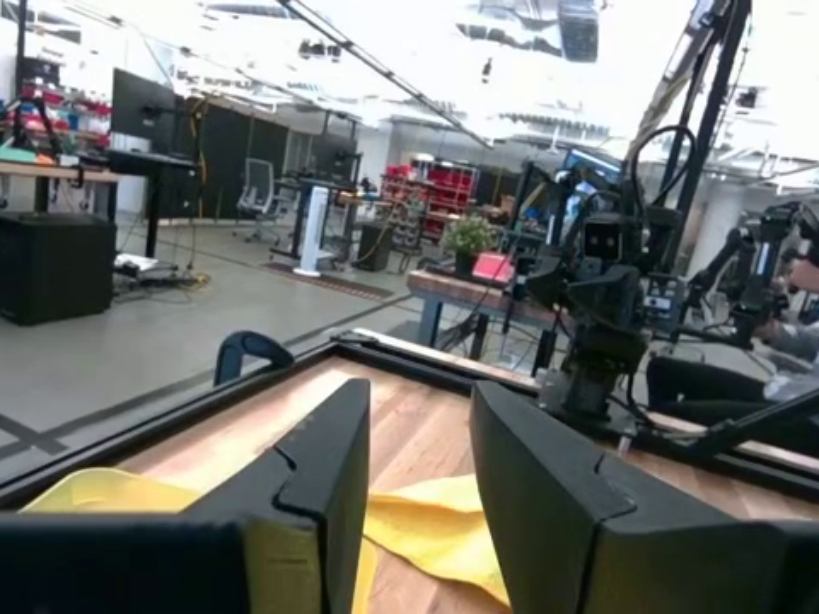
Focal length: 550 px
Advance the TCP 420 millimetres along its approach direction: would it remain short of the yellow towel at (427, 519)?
no
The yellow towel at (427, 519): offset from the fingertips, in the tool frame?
24 millimetres to the right, then 225 millimetres down, then 231 millimetres forward
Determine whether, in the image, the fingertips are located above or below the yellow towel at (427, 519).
above
